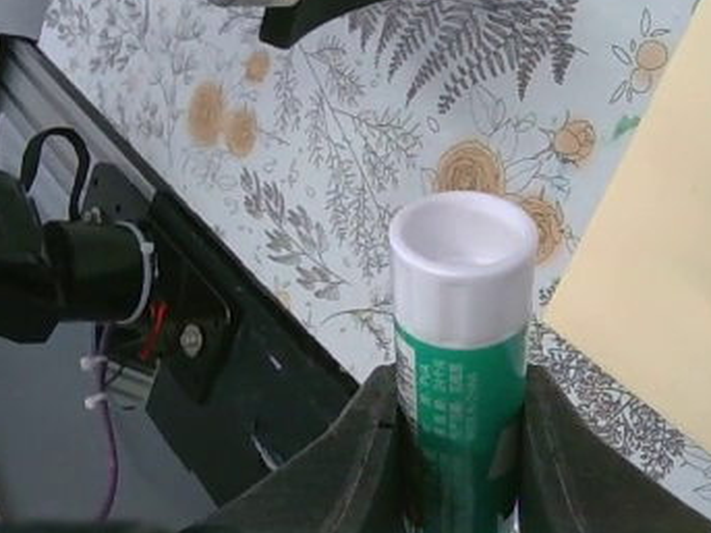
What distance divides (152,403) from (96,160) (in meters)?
0.183

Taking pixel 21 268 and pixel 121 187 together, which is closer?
pixel 21 268

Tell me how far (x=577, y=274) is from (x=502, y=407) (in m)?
0.207

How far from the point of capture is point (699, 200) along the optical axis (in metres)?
0.272

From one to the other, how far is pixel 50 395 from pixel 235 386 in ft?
0.806

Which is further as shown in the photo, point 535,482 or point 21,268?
point 21,268

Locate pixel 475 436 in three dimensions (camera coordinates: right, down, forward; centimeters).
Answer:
(1.7, 2.4, 11.5)

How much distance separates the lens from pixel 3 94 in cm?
74.9

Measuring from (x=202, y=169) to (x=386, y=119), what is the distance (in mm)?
160

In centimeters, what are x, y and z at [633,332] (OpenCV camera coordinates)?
(10.2, 2.5, 29.0)

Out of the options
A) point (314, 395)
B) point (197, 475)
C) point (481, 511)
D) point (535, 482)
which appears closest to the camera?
point (535, 482)

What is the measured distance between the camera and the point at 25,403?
0.698 meters

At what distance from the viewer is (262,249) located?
1.526ft

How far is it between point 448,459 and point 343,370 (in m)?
0.300

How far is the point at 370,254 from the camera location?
400mm

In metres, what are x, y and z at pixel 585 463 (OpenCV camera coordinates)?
(0.028, 0.024, 0.095)

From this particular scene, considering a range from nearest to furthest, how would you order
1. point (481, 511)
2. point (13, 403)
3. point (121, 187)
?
point (481, 511)
point (121, 187)
point (13, 403)

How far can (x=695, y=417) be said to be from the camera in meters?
0.270

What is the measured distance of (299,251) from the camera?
1.442ft

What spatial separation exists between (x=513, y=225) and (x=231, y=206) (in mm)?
395

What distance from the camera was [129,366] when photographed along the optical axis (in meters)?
0.571

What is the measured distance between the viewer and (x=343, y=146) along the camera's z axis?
416mm

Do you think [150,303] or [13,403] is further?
[13,403]
